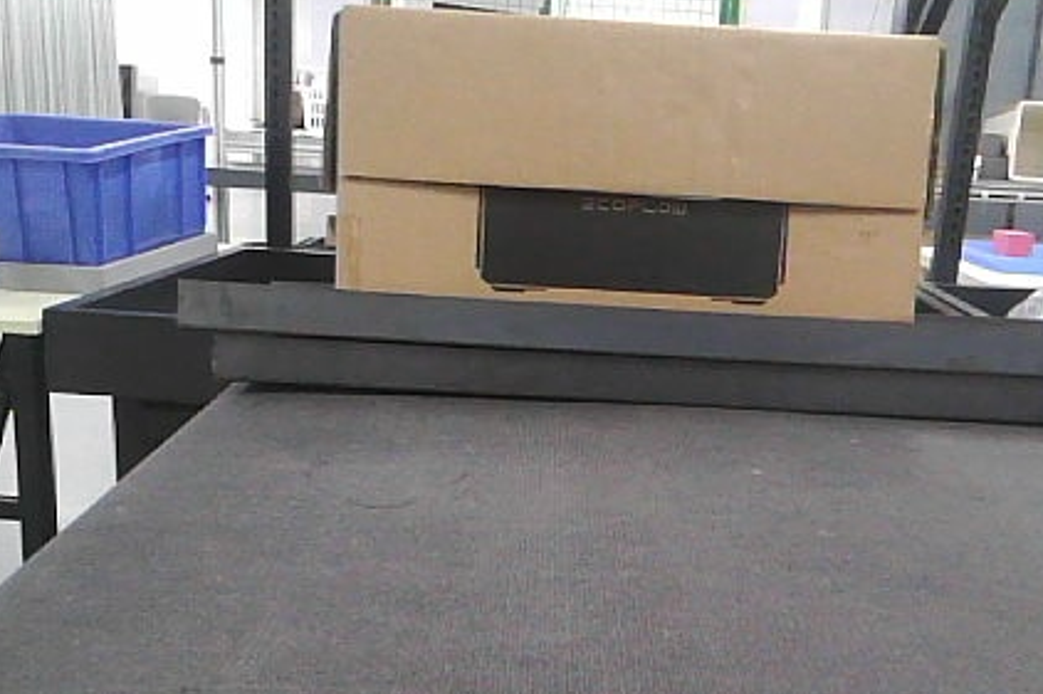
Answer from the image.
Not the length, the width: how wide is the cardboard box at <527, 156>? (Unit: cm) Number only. 20.7
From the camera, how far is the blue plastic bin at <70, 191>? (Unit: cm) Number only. 143.4
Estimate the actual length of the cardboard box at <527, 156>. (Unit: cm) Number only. 44.3
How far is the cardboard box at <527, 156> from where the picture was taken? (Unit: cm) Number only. 91.3
